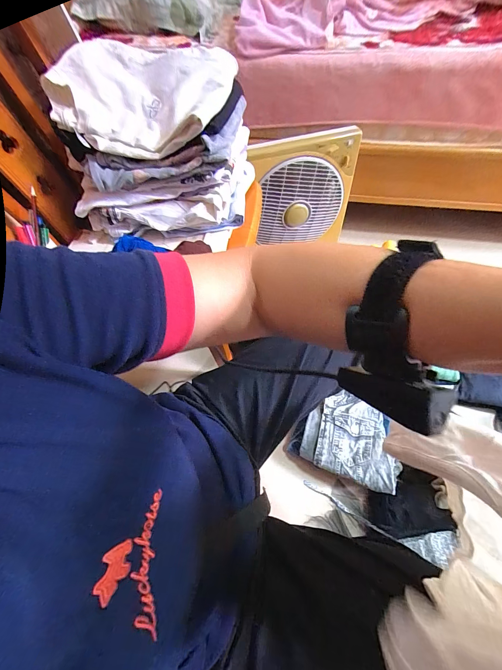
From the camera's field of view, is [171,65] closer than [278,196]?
Yes

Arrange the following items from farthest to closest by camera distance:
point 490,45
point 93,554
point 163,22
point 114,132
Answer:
point 163,22
point 490,45
point 114,132
point 93,554

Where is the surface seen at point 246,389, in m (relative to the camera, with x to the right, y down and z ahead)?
(-0.007, 0.095, 0.477)

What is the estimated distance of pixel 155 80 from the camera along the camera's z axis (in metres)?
0.46

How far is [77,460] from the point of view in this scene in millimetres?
189

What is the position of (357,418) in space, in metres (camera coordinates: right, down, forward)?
(0.273, 0.214, 0.705)

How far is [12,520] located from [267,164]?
2.789 feet

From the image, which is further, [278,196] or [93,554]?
[278,196]

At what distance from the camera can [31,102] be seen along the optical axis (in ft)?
1.62

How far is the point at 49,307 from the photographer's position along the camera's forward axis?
16.8cm

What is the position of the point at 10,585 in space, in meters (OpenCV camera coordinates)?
(-0.137, 0.142, 0.156)

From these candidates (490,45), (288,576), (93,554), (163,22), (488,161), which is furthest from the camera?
(488,161)

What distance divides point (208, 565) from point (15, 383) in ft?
0.89

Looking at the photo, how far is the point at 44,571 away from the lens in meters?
0.17

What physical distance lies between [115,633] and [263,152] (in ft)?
2.91

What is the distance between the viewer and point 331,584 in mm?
337

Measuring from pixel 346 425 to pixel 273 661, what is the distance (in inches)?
18.00

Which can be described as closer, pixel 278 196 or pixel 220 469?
pixel 220 469

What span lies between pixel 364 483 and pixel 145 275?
65.6cm

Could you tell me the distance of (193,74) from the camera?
0.45m

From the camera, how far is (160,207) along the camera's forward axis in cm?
50.8

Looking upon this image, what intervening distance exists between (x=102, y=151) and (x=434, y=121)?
88.9cm

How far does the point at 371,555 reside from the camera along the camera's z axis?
36.3cm
